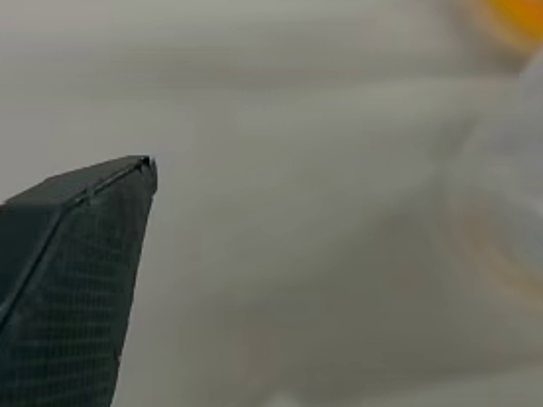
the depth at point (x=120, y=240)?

Approximately 92mm.

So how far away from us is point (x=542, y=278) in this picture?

Approximately 231mm.

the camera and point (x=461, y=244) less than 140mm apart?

Nope.

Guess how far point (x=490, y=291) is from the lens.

Approximately 234mm.

